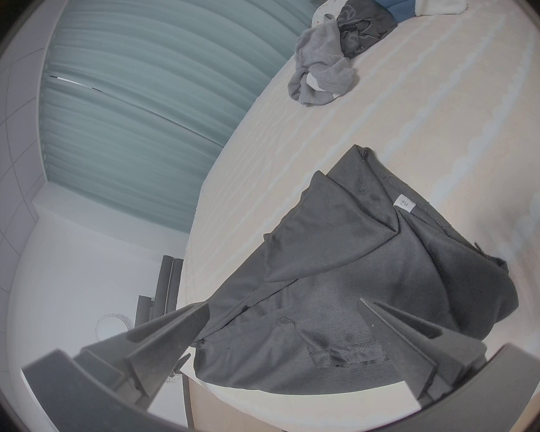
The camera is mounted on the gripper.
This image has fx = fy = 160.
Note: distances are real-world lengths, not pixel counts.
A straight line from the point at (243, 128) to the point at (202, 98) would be 705 mm long.
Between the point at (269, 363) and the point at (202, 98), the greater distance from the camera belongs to the point at (202, 98).
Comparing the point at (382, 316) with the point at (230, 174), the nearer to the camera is the point at (382, 316).
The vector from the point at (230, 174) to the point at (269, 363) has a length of 661 mm.
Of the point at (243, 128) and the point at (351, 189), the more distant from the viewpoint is the point at (243, 128).
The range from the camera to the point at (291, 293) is 200 mm.
